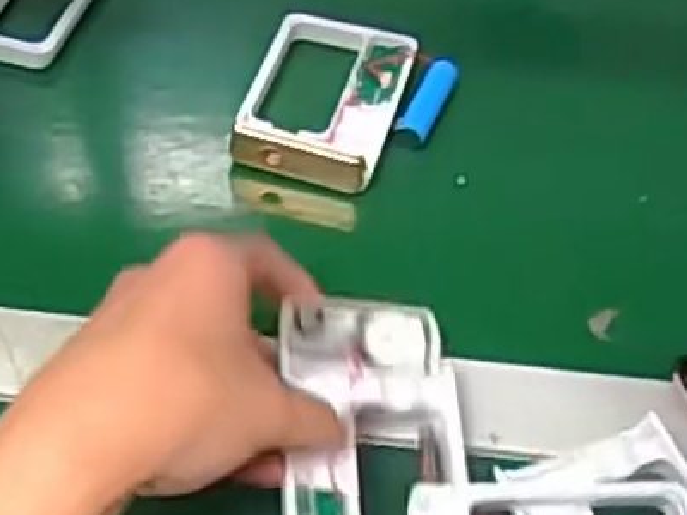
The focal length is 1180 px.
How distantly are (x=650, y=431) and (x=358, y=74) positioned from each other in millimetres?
217

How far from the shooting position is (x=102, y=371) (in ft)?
1.03

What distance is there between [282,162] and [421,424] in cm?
15.4

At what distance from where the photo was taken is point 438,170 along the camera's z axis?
53.8 centimetres

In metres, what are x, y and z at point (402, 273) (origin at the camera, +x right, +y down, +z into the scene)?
(0.026, 0.007, 0.518)

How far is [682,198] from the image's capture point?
52.8 cm

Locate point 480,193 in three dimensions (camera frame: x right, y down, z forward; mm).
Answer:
(61, -29, 535)

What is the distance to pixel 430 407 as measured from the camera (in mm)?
428

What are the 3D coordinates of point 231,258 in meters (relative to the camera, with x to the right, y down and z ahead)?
(-0.036, 0.000, 0.373)

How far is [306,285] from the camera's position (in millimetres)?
430

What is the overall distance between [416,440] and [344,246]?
13.3 centimetres

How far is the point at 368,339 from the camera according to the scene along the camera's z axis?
43.2 centimetres

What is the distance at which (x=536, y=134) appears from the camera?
55.4 centimetres

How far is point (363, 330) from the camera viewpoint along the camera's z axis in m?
0.43

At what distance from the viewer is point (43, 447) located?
0.30 metres

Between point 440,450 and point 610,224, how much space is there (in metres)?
0.16

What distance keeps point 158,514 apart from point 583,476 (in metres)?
0.16
